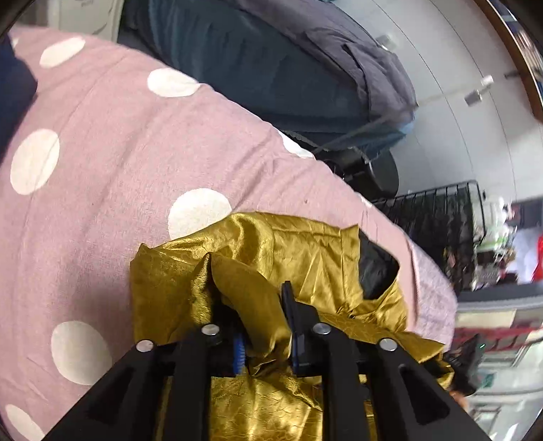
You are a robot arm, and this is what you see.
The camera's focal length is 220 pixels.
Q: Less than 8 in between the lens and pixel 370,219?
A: No
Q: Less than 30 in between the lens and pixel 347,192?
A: Yes
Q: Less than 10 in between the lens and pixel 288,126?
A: No
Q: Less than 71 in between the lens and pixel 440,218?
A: Yes
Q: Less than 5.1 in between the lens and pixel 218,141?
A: No
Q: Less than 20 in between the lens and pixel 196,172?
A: Yes
